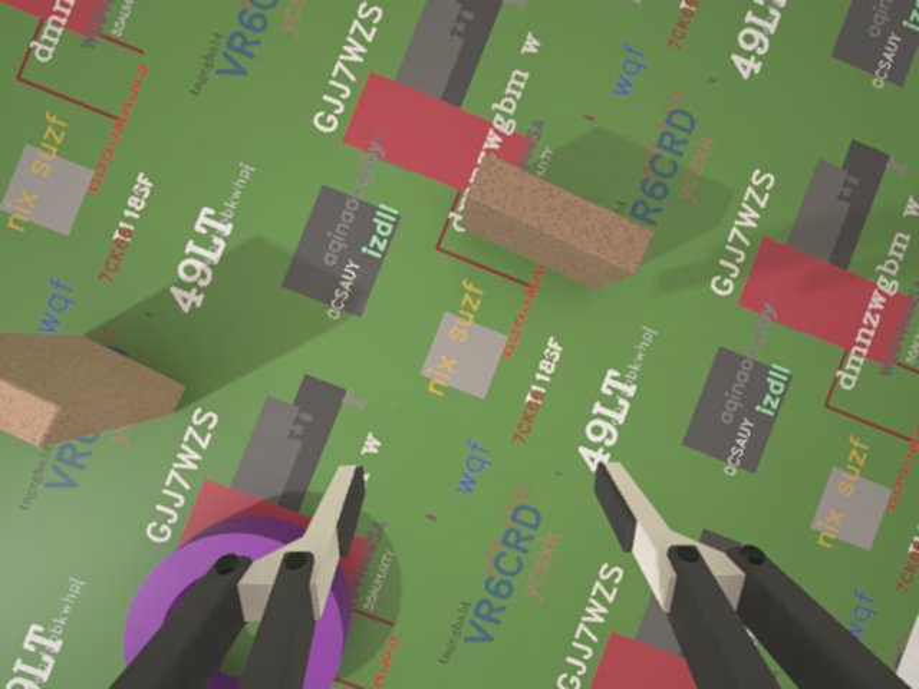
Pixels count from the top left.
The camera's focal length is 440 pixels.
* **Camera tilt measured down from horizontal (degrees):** 88
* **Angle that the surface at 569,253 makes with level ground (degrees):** 90
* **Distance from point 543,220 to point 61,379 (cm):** 22.4
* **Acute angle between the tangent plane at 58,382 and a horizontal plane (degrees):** 90
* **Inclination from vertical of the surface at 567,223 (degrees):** 90
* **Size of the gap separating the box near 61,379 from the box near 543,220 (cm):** 18.3
